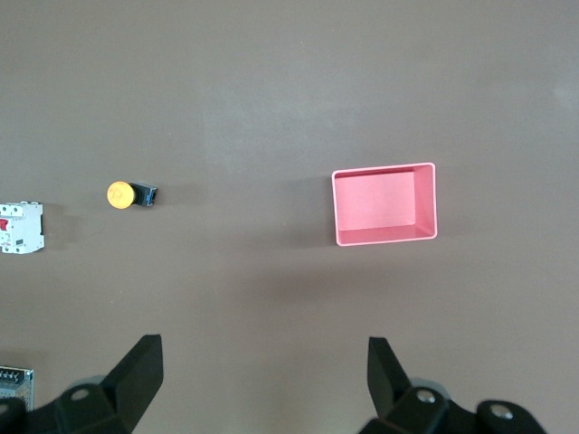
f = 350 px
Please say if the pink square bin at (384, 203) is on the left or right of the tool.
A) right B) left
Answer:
A) right
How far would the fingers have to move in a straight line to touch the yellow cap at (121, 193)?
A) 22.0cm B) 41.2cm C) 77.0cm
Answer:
B) 41.2cm
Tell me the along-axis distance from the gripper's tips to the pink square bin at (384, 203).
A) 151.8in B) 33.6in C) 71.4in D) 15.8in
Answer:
D) 15.8in
